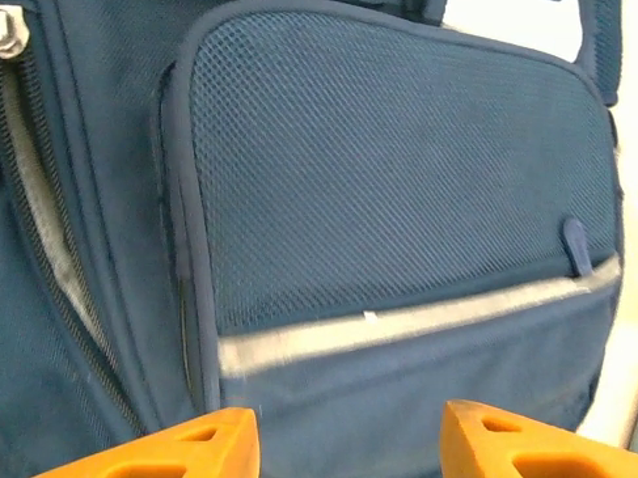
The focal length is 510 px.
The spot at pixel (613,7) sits 0.31 m from the camera.
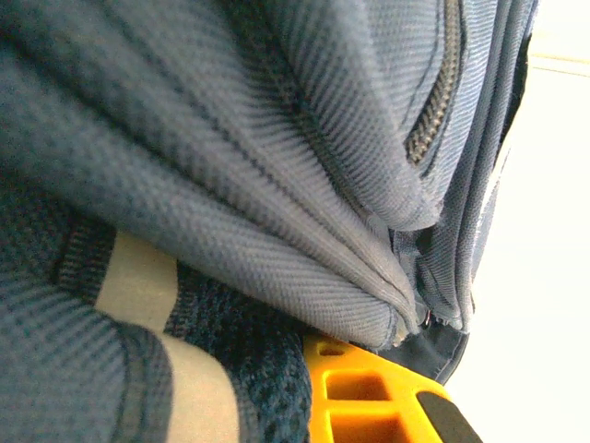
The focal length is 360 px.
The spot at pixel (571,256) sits 0.56 m from the camera.
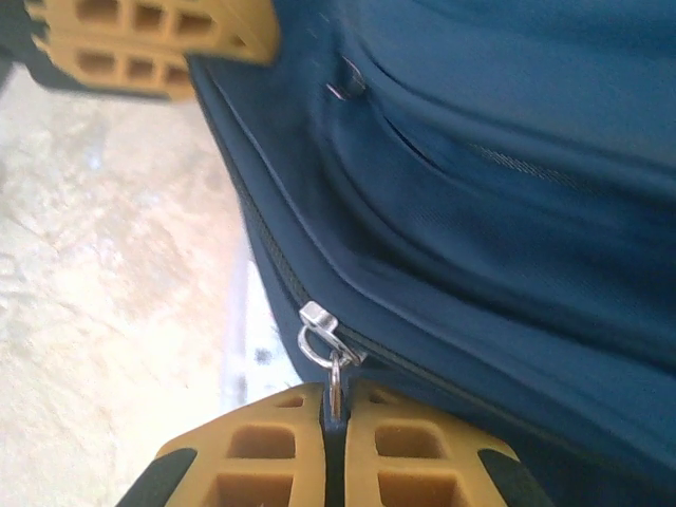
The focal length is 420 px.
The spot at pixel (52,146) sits 0.24 m from the camera.
